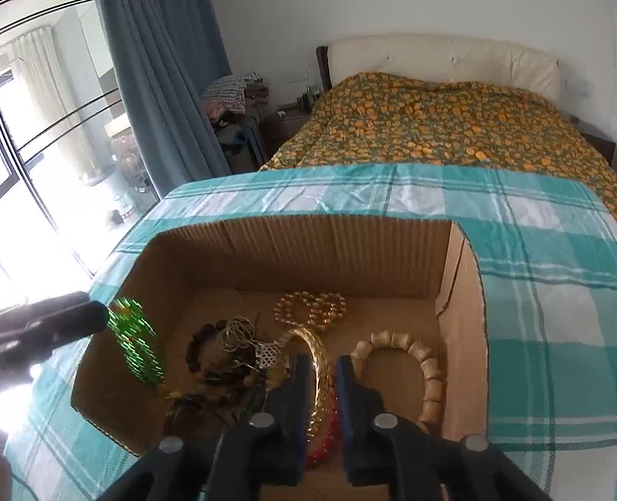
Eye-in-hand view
distance from camera to the surface at column 448, row 150? No need to be exact.
Answer:
113 cm
how far is it the surface at column 448, row 150 to the surface at column 103, row 114
No need to be exact.
Answer:
278 cm
Depth-wise, the surface at column 254, row 437 or the surface at column 103, row 114: which comes first?
Answer:
The surface at column 254, row 437
Of the two, the surface at column 358, row 426 and the surface at column 453, row 412, which is closest to the camera?
Answer:
The surface at column 358, row 426
Is the distance from the camera to the surface at column 164, row 161 smaller than the distance from the camera to the surface at column 412, row 207? (Y/N)
Answer:
N
